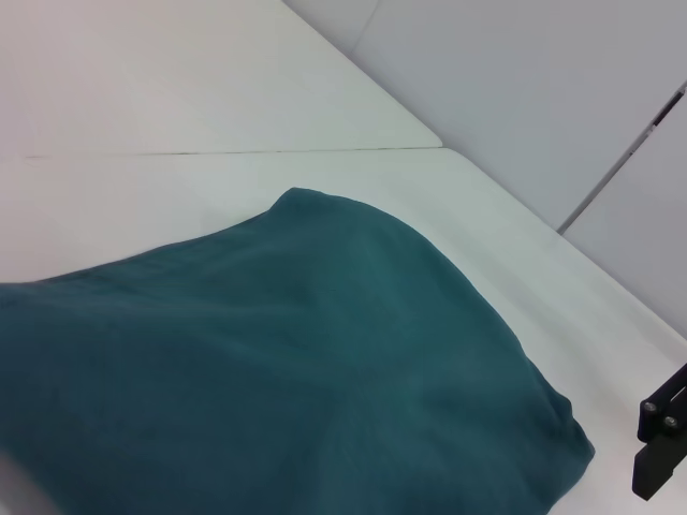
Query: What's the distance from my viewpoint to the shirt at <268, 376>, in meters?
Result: 0.259 meters
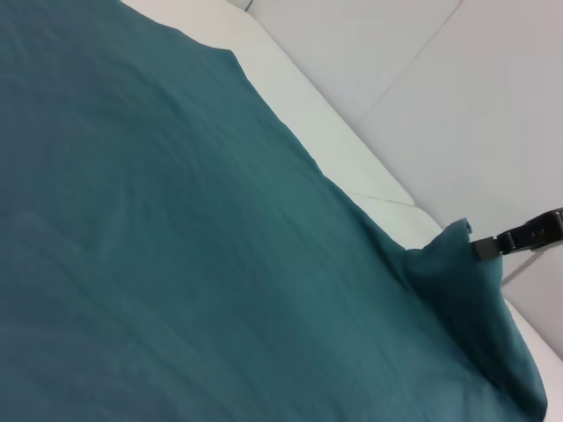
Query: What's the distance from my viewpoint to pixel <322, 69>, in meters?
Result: 1.040 meters
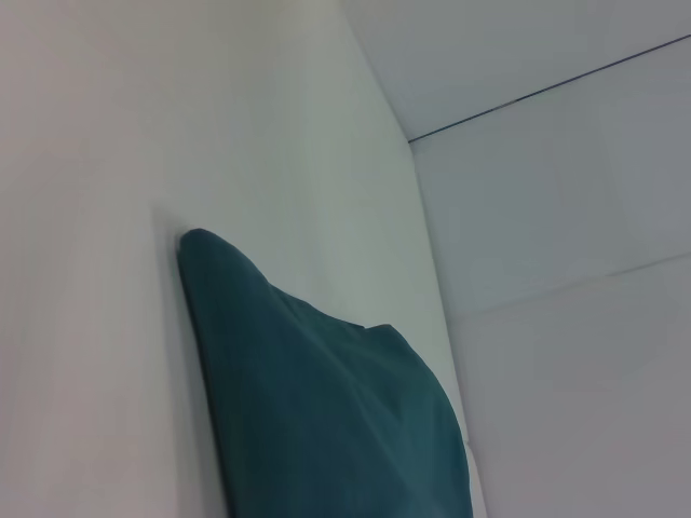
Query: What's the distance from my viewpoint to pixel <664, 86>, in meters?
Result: 1.085 meters
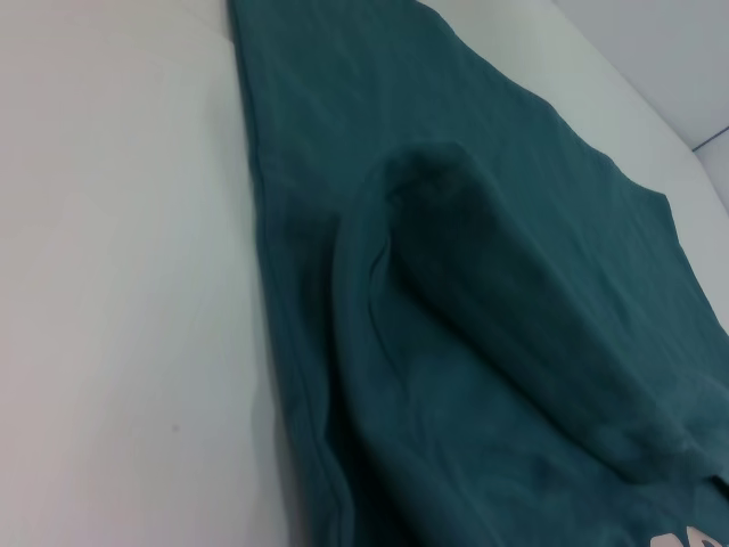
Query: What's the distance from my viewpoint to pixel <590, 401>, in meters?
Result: 0.294 meters
